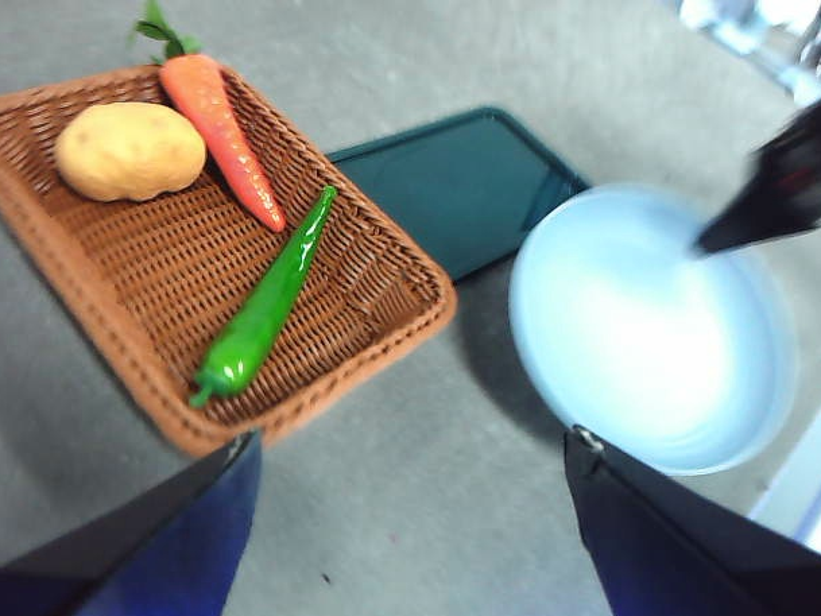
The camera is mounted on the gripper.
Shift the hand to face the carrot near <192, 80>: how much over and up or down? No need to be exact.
The offset is 6 inches to the left and 3 inches up.
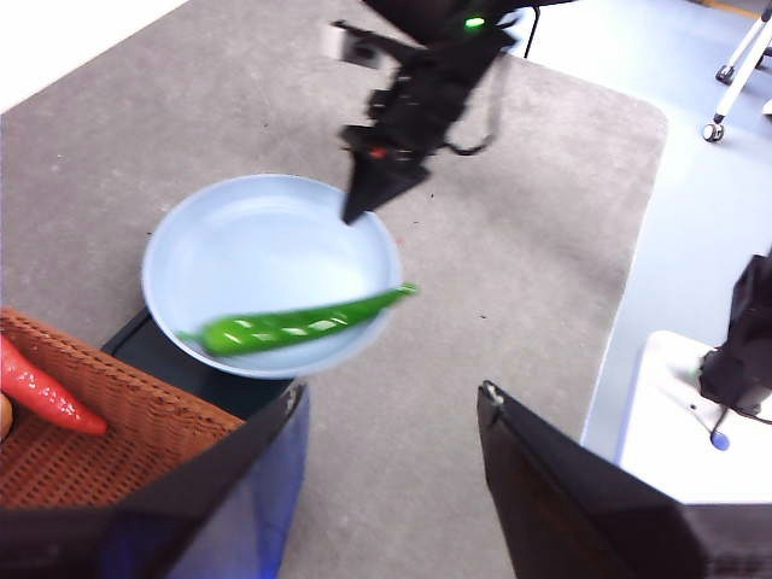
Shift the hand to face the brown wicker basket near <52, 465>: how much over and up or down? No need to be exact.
The offset is 11 inches to the left and 8 inches down.
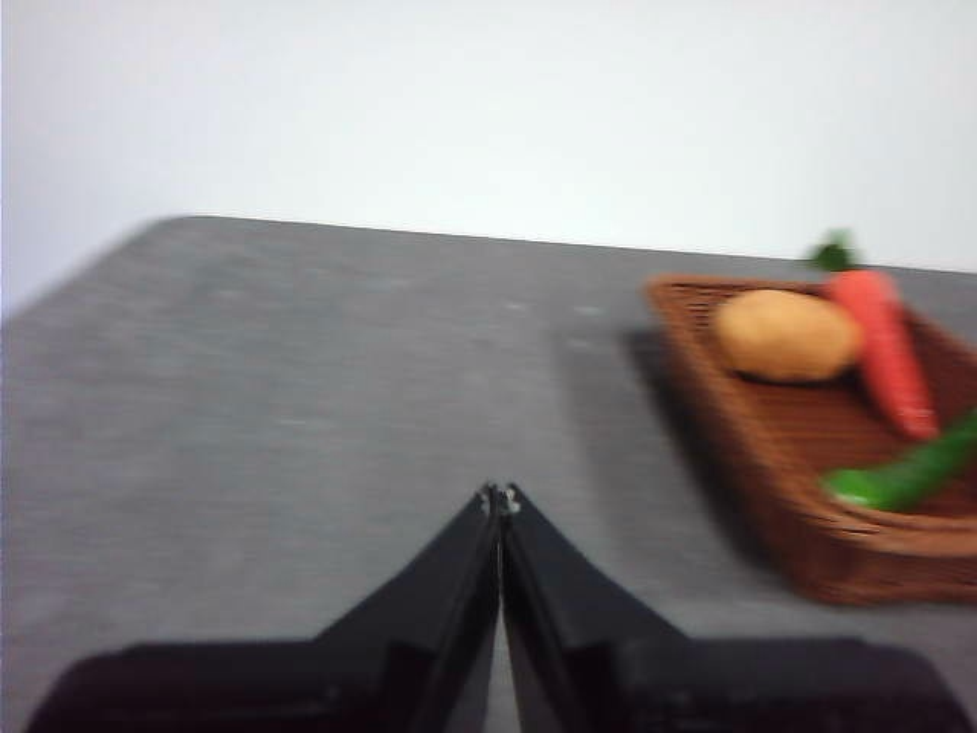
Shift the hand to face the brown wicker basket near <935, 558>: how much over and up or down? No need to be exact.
The offset is 7 inches to the right and 4 inches down.
